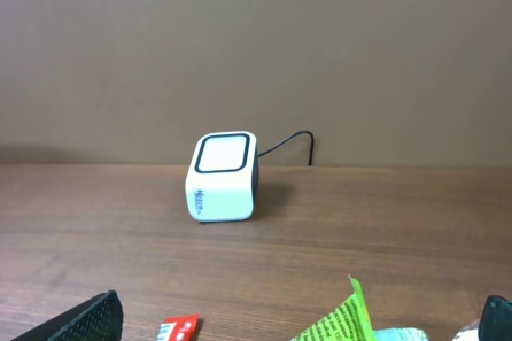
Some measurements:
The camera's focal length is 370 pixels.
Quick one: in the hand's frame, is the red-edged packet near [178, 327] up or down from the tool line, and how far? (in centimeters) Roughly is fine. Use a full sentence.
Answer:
The TCP, moving up or down in gripper coordinates to center on the red-edged packet near [178, 327], needs to go 19 centimeters down.
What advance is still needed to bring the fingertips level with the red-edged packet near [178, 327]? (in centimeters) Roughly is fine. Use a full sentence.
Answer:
Counting only the direction the gripper points, the red-edged packet near [178, 327] is ahead of the jaw tips by 17 centimeters.
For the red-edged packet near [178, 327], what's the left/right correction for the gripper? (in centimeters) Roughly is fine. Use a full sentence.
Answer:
Centering the tool tip on the red-edged packet near [178, 327] calls for a sideways translation of 11 centimeters left.
